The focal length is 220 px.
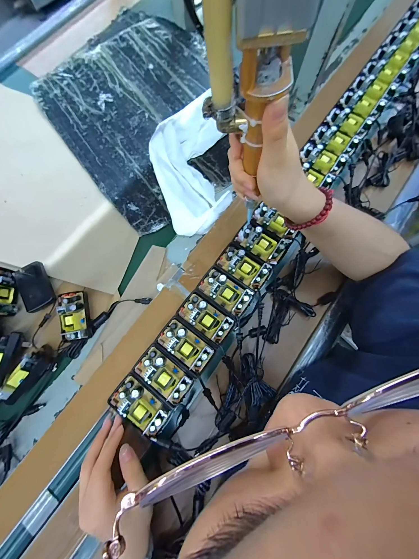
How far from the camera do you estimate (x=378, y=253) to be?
0.292 metres

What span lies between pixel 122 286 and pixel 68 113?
0.417 meters

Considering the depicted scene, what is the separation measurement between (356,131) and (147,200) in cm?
41.0

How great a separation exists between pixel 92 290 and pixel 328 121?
1.785 feet

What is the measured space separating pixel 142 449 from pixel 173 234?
0.336 m

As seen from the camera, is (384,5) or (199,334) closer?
(199,334)

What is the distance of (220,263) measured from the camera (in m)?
0.341

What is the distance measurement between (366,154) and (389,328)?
33.6 cm

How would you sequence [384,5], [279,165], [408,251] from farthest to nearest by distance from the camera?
[384,5] → [408,251] → [279,165]

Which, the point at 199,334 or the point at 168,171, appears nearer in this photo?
the point at 199,334

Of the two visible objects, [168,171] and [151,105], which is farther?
[151,105]

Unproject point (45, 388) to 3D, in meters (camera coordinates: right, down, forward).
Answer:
(-0.266, 0.176, 0.354)

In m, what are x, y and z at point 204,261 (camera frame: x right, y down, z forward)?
(-0.008, -0.029, 0.353)

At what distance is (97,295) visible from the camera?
39.6 cm

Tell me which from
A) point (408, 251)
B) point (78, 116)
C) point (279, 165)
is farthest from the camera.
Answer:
point (78, 116)

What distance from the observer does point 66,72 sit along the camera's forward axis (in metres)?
0.503

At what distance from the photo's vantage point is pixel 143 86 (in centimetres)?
49.7

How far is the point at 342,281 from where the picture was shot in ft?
1.279

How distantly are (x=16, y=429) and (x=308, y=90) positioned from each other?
0.825 meters

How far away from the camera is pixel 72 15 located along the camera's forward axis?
0.583 meters

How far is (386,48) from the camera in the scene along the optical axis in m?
0.447

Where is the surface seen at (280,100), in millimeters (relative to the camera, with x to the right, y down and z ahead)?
(49, -123, 150)

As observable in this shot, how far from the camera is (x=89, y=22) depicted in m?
0.582
